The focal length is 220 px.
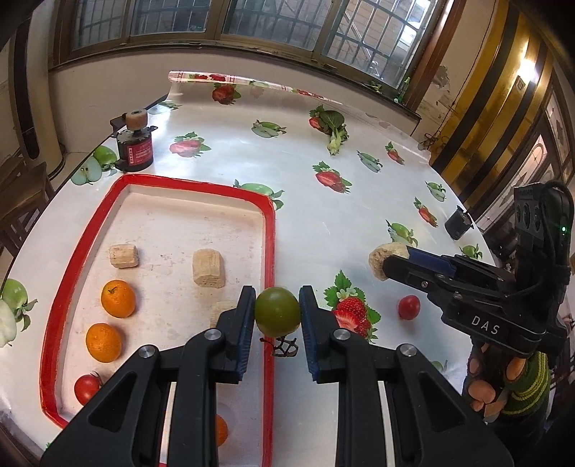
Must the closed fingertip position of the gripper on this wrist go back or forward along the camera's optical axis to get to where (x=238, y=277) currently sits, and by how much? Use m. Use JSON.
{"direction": "forward", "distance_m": 0.095}

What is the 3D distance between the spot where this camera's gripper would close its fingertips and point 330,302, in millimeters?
129

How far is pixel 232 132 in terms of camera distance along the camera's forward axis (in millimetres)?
418

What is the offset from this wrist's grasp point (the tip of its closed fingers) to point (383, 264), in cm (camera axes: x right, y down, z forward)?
(8.8, -1.1, 3.4)

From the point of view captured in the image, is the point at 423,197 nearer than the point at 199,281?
No

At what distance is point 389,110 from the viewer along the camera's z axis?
111.3cm

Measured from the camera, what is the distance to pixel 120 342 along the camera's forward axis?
0.139 meters

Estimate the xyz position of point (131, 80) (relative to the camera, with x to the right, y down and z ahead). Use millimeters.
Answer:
(-930, -998, 923)

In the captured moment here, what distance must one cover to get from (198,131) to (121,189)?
0.222 meters

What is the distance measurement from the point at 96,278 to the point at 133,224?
8.1 cm

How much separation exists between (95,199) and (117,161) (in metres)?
0.069

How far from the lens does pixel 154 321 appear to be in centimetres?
17.1

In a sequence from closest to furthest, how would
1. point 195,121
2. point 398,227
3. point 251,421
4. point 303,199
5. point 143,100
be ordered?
point 251,421 < point 303,199 < point 398,227 < point 195,121 < point 143,100

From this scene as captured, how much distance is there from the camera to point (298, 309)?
0.111 meters

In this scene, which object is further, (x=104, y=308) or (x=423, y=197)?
(x=423, y=197)

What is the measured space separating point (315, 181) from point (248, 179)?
0.120m

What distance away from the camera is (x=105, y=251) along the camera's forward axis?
0.638 feet

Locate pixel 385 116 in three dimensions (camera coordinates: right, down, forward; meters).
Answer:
(0.707, -0.766, 1.153)

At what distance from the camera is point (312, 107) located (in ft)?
1.746

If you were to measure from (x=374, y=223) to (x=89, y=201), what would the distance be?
44.5cm

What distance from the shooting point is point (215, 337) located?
75 millimetres

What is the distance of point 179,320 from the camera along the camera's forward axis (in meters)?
0.180

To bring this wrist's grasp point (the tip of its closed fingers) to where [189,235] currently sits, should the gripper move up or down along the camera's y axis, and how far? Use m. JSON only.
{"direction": "up", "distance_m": 0.035}

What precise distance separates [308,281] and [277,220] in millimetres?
91

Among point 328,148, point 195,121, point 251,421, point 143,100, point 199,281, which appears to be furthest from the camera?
point 143,100

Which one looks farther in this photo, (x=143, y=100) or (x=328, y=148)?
(x=143, y=100)

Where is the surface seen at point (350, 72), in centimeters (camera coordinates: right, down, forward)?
(45.4, -99.3, 102.5)
